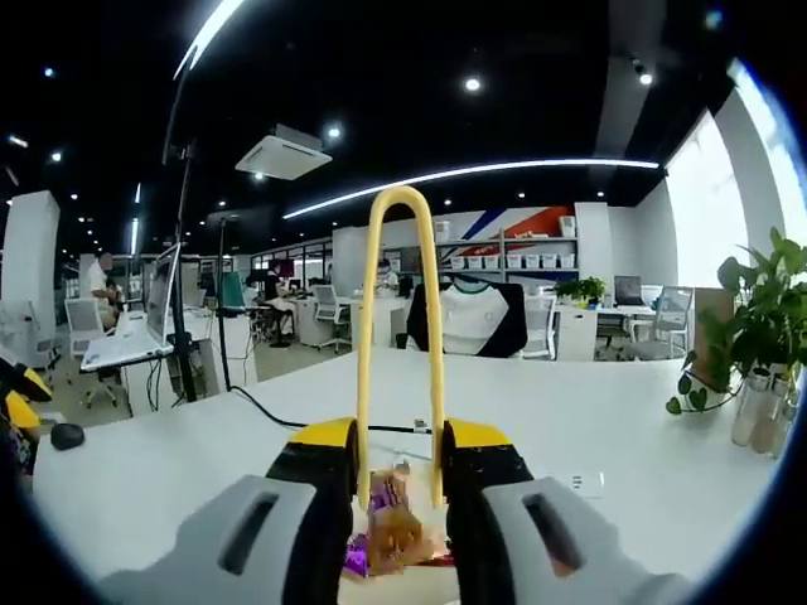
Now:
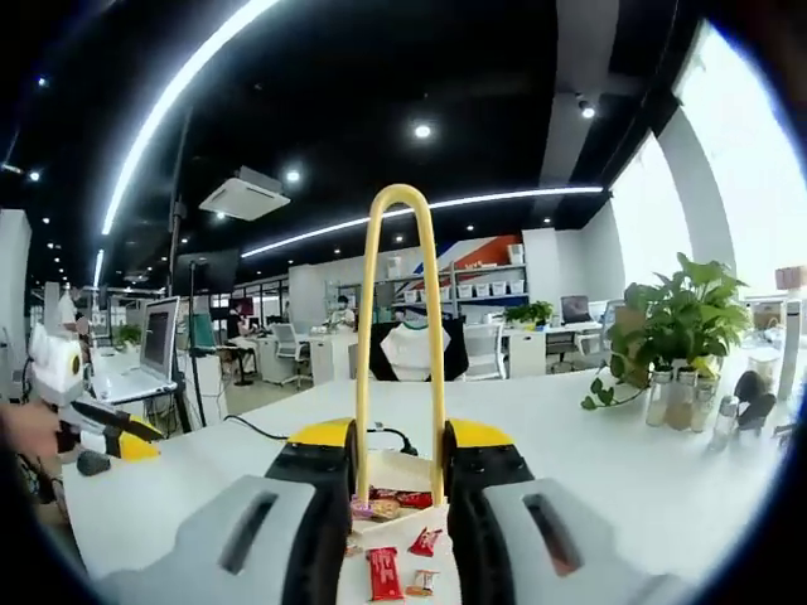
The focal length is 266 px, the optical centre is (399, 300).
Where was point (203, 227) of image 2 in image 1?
[242, 188]
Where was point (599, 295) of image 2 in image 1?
[652, 279]
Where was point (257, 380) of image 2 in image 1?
[295, 342]
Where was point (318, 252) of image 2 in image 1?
[363, 214]
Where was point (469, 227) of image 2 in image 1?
[520, 194]
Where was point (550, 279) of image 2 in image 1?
[602, 256]
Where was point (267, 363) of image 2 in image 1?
[306, 326]
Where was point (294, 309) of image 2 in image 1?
[337, 272]
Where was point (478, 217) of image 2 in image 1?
[530, 184]
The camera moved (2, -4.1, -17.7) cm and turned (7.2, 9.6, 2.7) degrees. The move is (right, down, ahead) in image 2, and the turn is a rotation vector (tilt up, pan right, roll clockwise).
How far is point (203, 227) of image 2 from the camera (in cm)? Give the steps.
In image 1: (242, 188)
Lens distortion: too large to triangulate
Depth: about 366.3 cm
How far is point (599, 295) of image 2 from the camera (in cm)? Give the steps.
In image 1: (652, 279)
Lens distortion: too large to triangulate
Depth: about 372.7 cm
